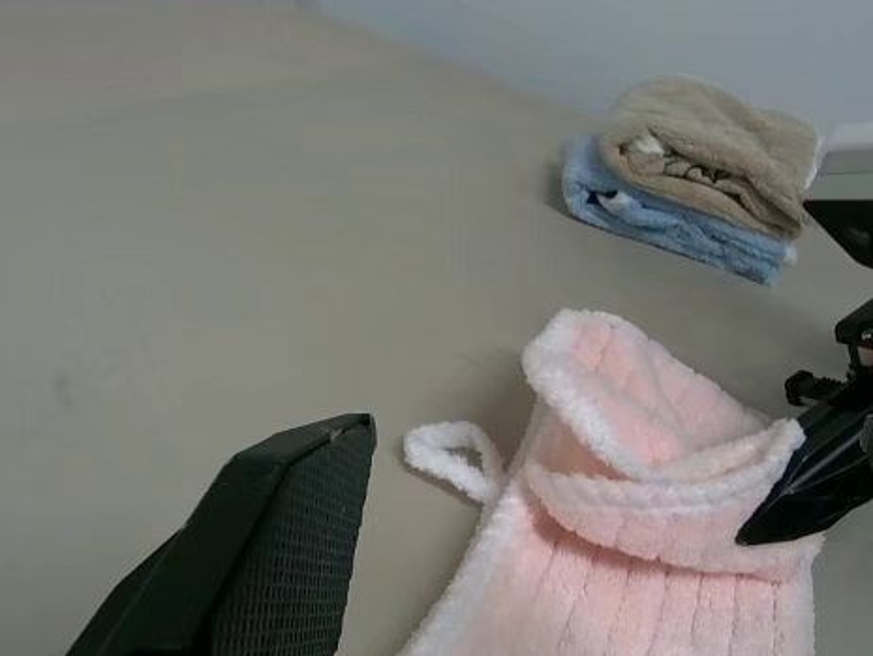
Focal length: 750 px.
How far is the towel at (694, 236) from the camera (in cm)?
46.4
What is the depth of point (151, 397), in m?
0.235
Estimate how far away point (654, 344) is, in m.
0.283
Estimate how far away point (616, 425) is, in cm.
22.9
